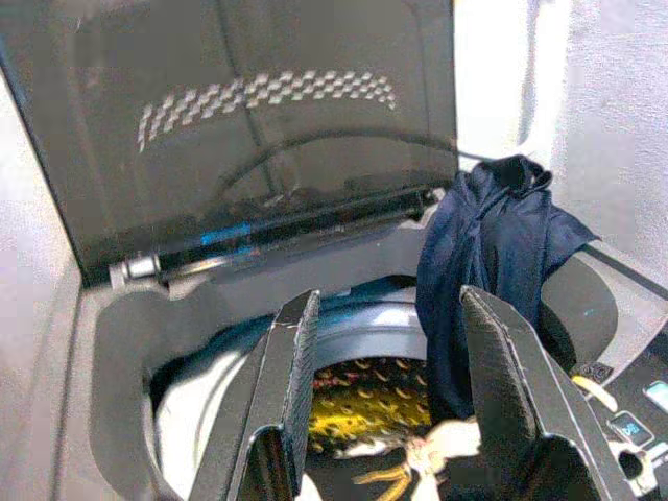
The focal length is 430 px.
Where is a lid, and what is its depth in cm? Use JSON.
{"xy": [193, 122], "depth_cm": 39.8}
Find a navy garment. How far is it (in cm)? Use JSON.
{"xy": [499, 237], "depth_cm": 43.1}
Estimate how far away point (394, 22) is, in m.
0.441
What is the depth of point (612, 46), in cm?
67.7
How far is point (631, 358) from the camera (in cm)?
28.3
